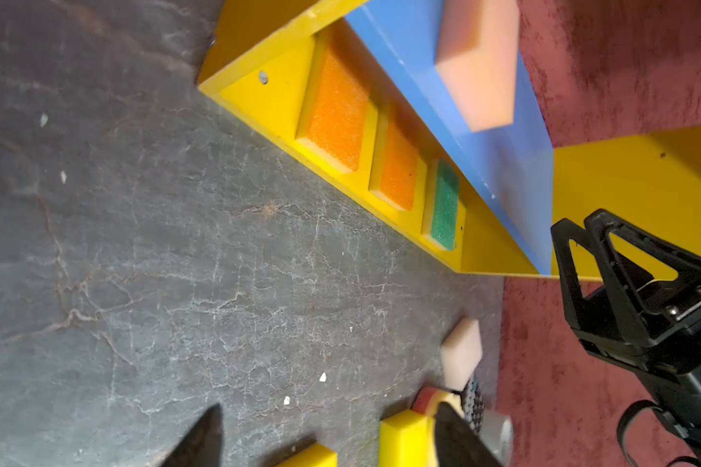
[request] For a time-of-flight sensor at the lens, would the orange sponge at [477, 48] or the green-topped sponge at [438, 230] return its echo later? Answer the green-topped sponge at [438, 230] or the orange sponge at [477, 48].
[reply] the green-topped sponge
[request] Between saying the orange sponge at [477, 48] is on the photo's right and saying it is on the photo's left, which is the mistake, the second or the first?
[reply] the second
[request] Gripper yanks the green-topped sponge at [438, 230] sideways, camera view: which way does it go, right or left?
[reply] left
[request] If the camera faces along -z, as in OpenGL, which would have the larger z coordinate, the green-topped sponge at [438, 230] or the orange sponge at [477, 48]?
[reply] the orange sponge
